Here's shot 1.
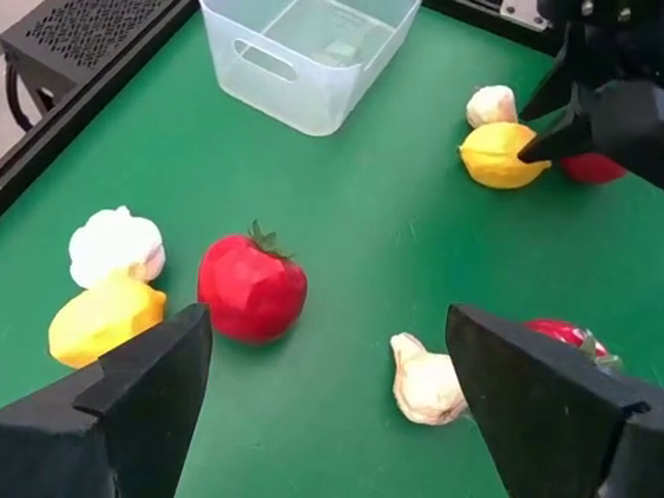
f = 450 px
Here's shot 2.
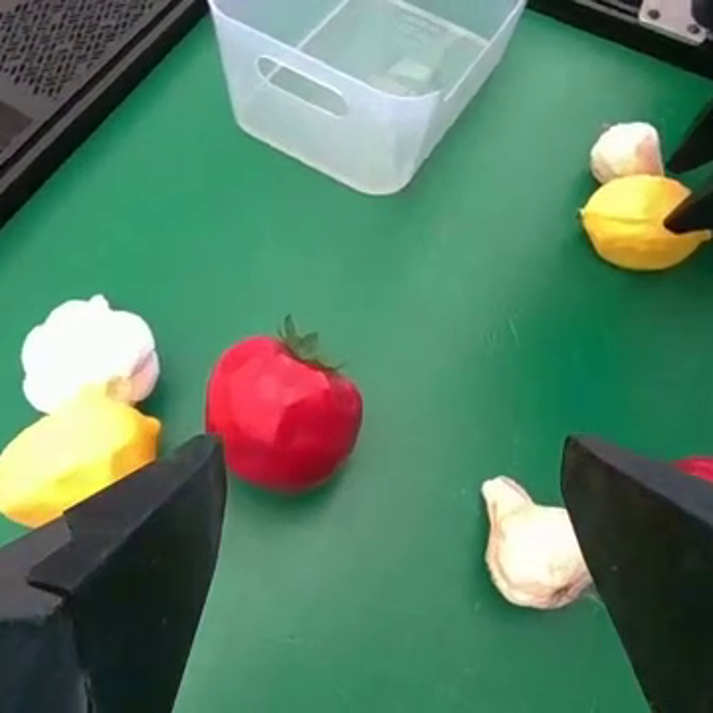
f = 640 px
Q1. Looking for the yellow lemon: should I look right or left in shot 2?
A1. Right

